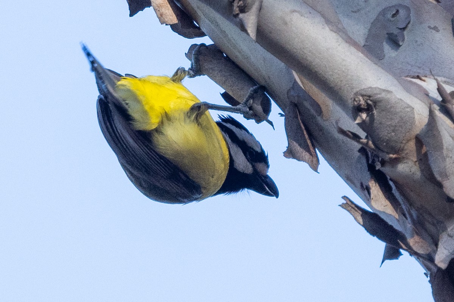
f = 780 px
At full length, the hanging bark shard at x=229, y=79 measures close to 5.2 cm.
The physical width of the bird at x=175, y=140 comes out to 5.5 cm.
